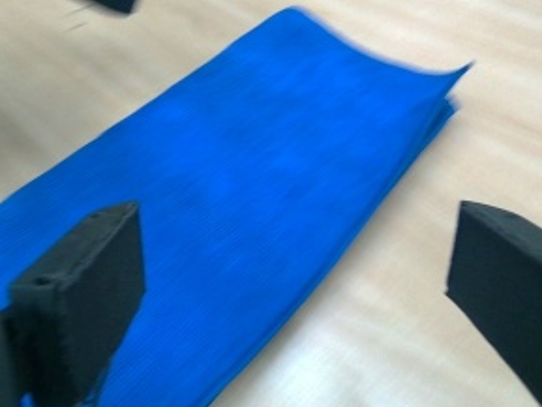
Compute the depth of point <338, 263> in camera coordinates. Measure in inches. 7.6 inches.
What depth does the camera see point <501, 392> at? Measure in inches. 6.3 inches.
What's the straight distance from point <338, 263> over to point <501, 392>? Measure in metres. 0.080 metres.
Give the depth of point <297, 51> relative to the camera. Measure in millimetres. 270 millimetres.
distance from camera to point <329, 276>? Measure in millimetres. 189 millimetres.
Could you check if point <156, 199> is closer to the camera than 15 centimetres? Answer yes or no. No.
